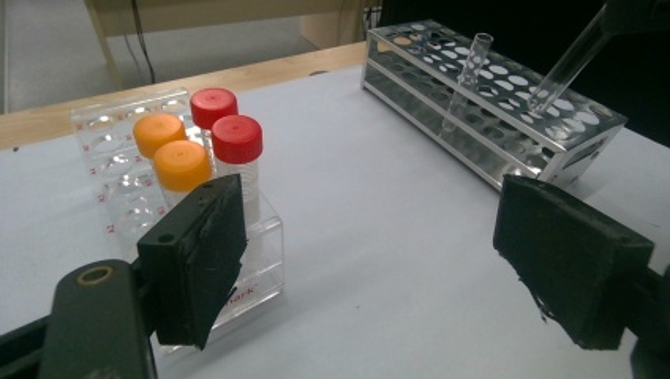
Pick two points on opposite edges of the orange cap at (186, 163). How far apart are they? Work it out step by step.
True span ≈ 2.0 cm
Edges: (156, 174), (207, 157)
Span in pixels = sqrt((207 - 156)^2 + (174 - 157)^2) = 54 px
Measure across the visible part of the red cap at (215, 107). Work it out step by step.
True span ≈ 2.0 cm
Edges: (191, 111), (236, 104)
Span in pixels = sqrt((236 - 191)^2 + (111 - 104)^2) = 46 px
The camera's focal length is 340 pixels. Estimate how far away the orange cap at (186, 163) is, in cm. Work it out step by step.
Distance from the camera = focal length * true span / span in pixels = 340 * 2.0 / 54 = 12.6 cm
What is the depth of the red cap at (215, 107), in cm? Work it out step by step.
Distance from the camera = focal length * true span / span in pixels = 340 * 2.0 / 46 = 14.8 cm
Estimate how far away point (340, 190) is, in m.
0.303
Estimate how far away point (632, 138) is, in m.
0.416
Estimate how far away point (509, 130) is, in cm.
29.3
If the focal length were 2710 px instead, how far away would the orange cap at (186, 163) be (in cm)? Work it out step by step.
Distance from the camera = focal length * true span / span in pixels = 2710 * 2.0 / 54 = 100.4 cm
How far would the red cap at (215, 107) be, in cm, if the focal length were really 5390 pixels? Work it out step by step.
Distance from the camera = focal length * true span / span in pixels = 5390 * 2.0 / 46 = 234.3 cm
